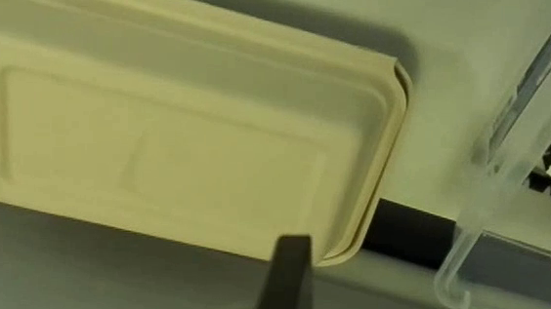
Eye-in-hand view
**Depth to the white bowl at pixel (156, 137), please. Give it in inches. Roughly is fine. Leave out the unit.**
15

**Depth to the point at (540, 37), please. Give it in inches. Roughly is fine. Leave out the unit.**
16

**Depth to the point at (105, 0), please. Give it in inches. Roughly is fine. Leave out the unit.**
15

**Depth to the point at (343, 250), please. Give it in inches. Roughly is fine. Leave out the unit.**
17

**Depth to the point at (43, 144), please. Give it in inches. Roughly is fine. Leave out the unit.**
15

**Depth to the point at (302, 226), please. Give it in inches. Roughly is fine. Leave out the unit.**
16

